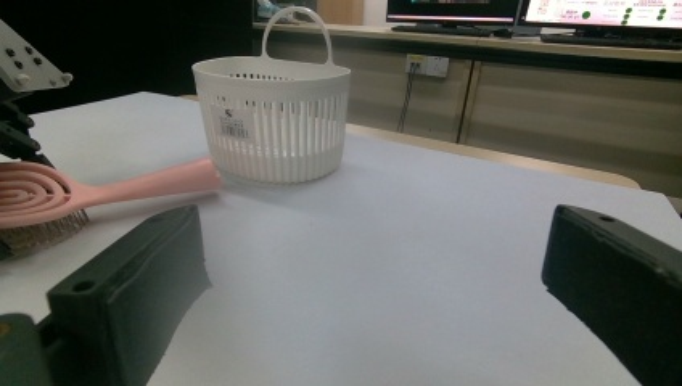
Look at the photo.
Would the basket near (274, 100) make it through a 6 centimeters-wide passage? No
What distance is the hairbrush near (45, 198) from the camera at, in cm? The hairbrush near (45, 198) lies at roughly 25.1 centimeters from the camera.
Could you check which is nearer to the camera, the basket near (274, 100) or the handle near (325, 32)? In the depth comparison of the basket near (274, 100) and the handle near (325, 32), the closer one is the basket.
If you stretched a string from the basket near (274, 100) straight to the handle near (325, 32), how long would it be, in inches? From the basket near (274, 100) to the handle near (325, 32) it is 4.4 inches.
